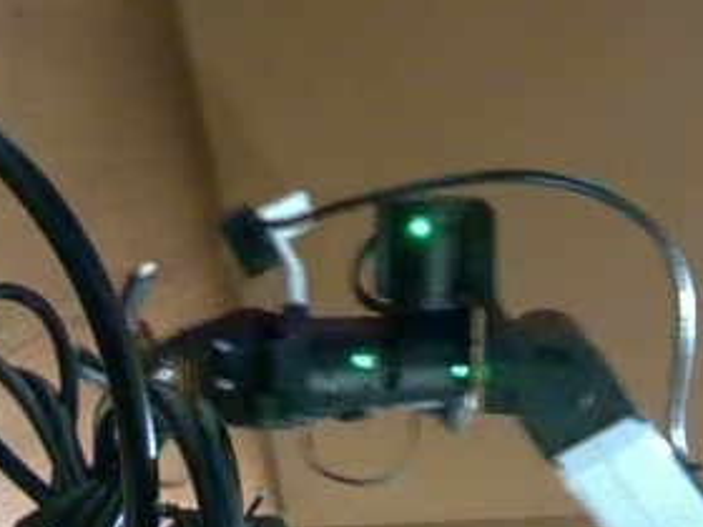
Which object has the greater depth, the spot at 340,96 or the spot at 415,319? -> the spot at 340,96
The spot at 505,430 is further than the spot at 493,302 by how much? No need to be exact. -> approx. 23 inches
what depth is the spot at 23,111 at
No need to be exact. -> approx. 24 inches
